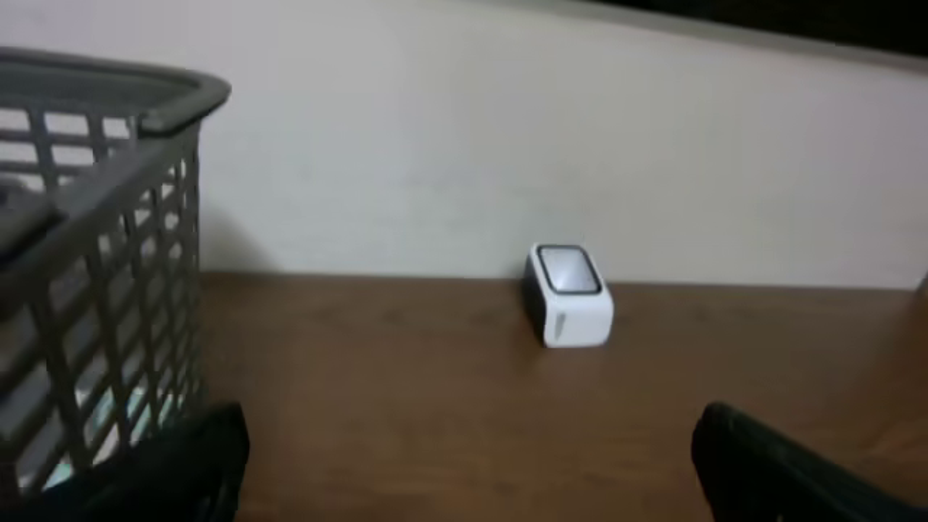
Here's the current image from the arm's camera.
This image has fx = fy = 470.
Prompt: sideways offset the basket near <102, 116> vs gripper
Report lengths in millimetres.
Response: 262 millimetres to the left.

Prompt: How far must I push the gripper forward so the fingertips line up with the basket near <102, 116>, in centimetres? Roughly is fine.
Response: Approx. 27 centimetres.

